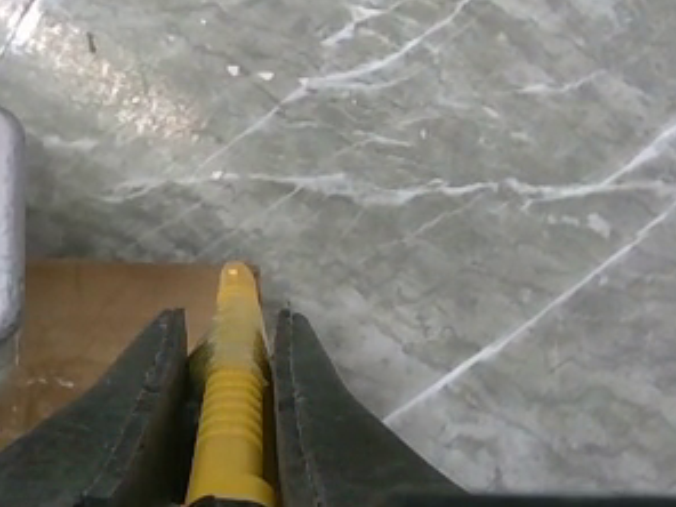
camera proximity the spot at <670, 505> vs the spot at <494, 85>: The spot at <670, 505>
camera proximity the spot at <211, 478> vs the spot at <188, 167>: The spot at <211, 478>
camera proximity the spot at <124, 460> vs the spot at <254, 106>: The spot at <124, 460>
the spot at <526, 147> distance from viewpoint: 0.31 m
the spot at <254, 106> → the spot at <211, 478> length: 0.21 m
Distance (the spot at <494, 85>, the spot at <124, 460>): 0.24 m
